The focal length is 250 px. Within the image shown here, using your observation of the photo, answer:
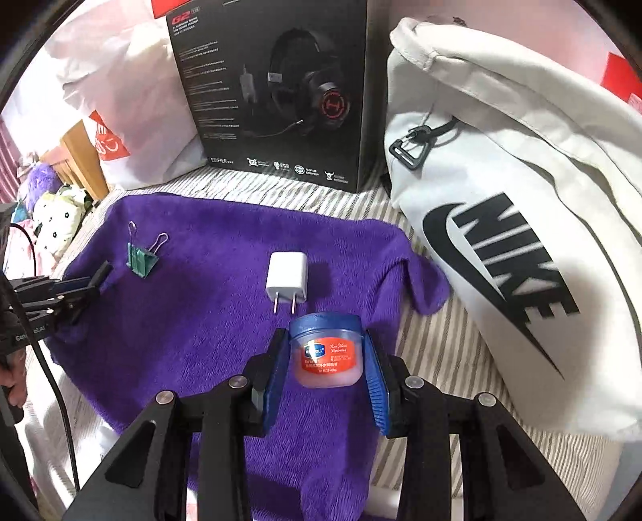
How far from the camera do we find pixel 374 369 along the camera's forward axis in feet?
0.295

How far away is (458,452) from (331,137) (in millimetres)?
281

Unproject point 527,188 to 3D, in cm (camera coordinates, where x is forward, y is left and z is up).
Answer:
(9.9, -11.5, 4.8)

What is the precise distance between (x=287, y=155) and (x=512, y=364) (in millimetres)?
277

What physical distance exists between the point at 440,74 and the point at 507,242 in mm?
105

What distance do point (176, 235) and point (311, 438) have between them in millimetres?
225

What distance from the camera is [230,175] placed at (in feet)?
0.925

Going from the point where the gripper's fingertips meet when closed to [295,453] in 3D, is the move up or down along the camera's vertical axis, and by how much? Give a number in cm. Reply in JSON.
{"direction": "down", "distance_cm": 7.9}

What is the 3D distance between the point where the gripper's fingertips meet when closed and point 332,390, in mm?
45

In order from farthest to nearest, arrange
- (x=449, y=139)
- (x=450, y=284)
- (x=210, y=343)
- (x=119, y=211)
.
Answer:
(x=119, y=211), (x=450, y=284), (x=210, y=343), (x=449, y=139)

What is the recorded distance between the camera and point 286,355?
0.103 meters

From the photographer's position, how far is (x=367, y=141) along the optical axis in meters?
0.205

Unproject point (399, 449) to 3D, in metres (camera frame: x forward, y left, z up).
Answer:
(0.128, -0.048, -0.118)

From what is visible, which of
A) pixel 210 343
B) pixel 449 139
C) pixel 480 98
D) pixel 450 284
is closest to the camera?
pixel 480 98

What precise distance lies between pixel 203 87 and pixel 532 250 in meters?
0.318

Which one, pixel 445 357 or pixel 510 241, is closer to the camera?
pixel 510 241

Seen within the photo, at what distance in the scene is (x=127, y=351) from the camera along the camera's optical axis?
0.158 metres

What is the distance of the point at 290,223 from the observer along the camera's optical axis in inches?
7.40

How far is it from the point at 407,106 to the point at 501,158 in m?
0.090

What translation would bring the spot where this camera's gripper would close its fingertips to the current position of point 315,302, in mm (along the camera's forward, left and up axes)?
(51, 9, 14)

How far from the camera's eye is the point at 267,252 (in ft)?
0.665

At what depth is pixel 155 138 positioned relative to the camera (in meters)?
0.216

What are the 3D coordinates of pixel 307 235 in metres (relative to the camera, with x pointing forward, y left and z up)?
(0.189, 0.014, 0.029)

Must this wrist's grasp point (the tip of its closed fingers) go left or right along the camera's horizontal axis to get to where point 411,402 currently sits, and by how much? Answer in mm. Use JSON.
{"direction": "right", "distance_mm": 27}

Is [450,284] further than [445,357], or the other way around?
[450,284]

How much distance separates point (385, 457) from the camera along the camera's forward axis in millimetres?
126

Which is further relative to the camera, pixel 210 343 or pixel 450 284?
pixel 450 284
